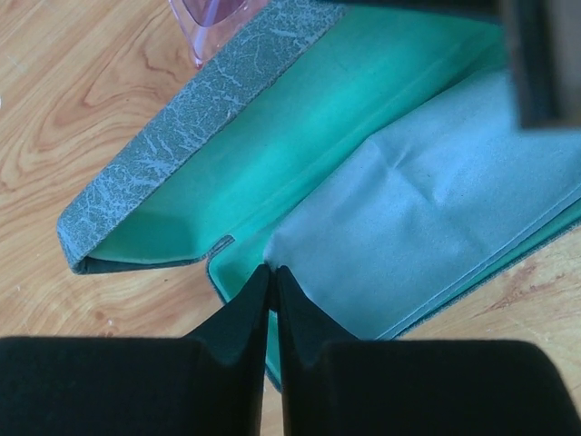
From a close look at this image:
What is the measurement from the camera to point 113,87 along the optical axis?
188 millimetres

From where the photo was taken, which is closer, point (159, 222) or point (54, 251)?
point (159, 222)

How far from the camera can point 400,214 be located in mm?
149

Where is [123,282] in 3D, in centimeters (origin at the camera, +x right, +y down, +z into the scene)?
(-8.5, 3.3, 19.5)

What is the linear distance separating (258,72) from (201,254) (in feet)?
0.314

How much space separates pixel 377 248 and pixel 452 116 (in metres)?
0.054

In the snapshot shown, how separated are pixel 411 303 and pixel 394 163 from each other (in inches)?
2.07

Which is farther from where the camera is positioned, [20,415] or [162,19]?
[162,19]

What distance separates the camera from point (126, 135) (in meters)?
0.188

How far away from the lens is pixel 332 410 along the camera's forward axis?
0.100ft

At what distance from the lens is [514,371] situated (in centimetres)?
3.2

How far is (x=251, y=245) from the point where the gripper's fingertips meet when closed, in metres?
0.022

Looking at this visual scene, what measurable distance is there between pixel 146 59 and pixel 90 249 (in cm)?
11.7

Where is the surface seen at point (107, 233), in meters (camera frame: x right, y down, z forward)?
(-0.048, 0.004, 0.100)

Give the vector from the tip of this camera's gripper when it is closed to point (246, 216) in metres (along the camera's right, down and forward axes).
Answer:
(-0.011, -0.021, 0.012)

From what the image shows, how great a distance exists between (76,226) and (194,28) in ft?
0.317

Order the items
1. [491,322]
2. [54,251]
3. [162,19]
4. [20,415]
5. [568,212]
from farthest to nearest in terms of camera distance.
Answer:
1. [54,251]
2. [162,19]
3. [491,322]
4. [568,212]
5. [20,415]

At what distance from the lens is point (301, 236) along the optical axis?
15.3cm

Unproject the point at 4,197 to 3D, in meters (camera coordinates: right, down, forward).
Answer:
(-0.161, -0.012, 0.212)

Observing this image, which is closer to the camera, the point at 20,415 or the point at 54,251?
the point at 20,415

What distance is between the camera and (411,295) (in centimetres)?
14.7

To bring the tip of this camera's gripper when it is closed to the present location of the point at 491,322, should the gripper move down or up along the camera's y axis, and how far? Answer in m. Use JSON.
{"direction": "down", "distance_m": 0.020}

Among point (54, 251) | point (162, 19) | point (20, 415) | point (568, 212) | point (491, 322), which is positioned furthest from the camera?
point (54, 251)

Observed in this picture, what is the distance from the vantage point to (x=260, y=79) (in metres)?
0.085

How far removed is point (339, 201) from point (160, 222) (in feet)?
0.220

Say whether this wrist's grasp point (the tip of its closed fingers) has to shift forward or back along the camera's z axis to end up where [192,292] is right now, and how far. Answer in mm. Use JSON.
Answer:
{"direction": "forward", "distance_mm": 37}

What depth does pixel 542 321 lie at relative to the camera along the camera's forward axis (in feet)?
0.486
